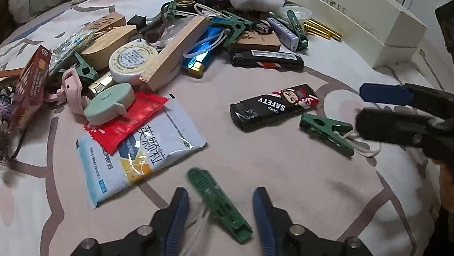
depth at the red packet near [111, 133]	134 millimetres.
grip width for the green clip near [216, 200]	13 millimetres.
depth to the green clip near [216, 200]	115 millimetres.
